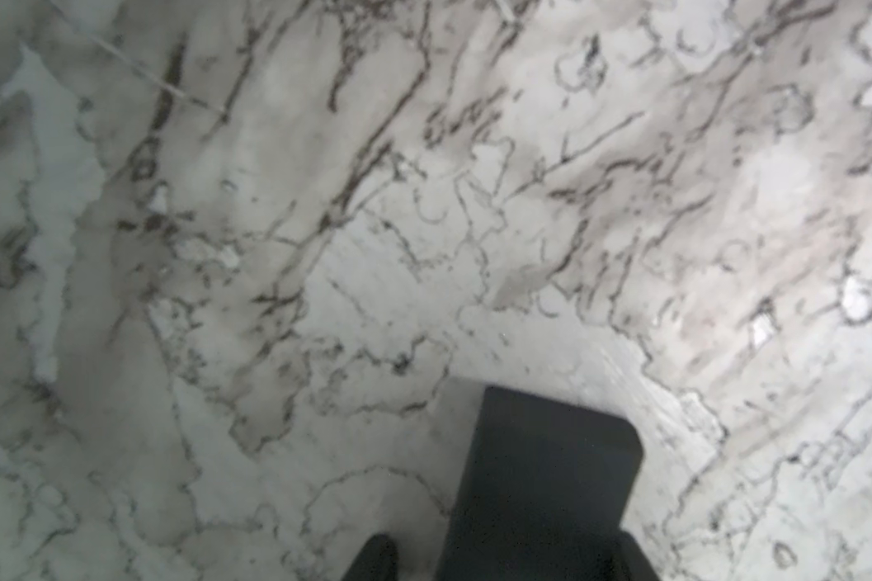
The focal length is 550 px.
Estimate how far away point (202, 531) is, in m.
0.091
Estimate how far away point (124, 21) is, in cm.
7.1
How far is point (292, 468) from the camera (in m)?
0.088
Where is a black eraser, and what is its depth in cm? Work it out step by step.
Position in the image: (557, 457)
Edge pixels: (450, 521), (607, 564)
Apparent size = √((607 − 450)² + (564 − 521)²) = 163 px
Physical size ≈ 2.4 cm
Depth = focal length × physical size ÷ apparent size = 550 × 2.4 ÷ 163 = 8.1 cm
